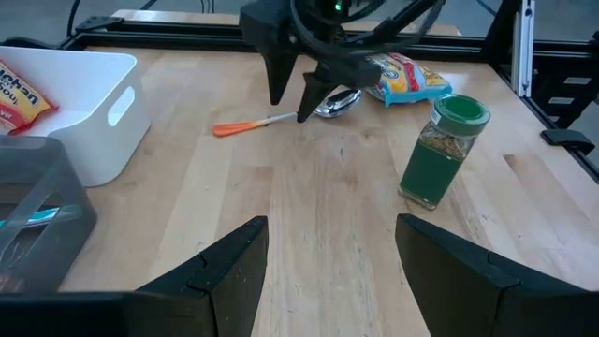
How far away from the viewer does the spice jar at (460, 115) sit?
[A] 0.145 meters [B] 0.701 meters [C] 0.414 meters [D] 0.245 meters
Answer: [D]
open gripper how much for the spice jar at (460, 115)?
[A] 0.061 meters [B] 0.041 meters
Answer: [B]
